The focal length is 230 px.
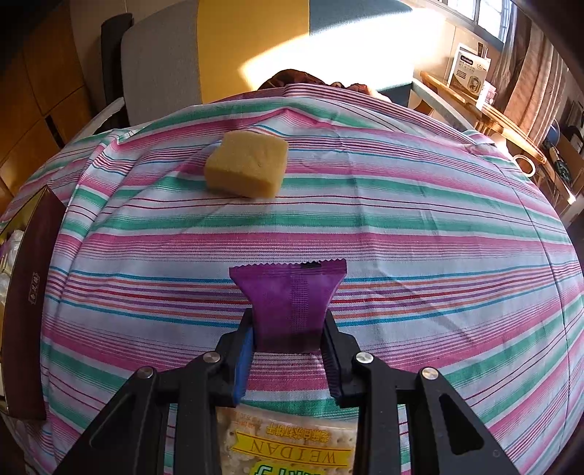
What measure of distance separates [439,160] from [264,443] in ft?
1.123

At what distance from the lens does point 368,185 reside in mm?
195

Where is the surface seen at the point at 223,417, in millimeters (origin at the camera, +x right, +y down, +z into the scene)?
(-33, 83, 90)

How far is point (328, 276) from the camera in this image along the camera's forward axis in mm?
108

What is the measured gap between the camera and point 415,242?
0.545ft

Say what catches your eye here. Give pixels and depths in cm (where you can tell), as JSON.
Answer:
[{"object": "cracker pack", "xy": [288, 442], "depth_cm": 8.1}, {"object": "cluttered shelf", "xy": [474, 95]}, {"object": "purple snack packet", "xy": [290, 296], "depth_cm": 10.3}, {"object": "striped cloth", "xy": [401, 238], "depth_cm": 16.8}]

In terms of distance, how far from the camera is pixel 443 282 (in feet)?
0.480

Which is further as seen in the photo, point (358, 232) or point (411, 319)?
point (358, 232)

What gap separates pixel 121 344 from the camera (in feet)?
0.385

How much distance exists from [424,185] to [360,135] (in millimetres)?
103

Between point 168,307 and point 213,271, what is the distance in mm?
41

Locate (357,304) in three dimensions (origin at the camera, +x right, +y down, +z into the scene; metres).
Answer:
(0.046, 0.032, 0.141)

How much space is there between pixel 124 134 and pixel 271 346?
1.256 ft

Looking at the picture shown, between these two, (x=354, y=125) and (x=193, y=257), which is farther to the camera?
(x=354, y=125)

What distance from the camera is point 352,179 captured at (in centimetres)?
20.0

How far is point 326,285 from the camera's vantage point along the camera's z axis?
0.349 ft

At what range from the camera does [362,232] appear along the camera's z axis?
170 mm

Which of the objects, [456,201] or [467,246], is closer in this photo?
[467,246]
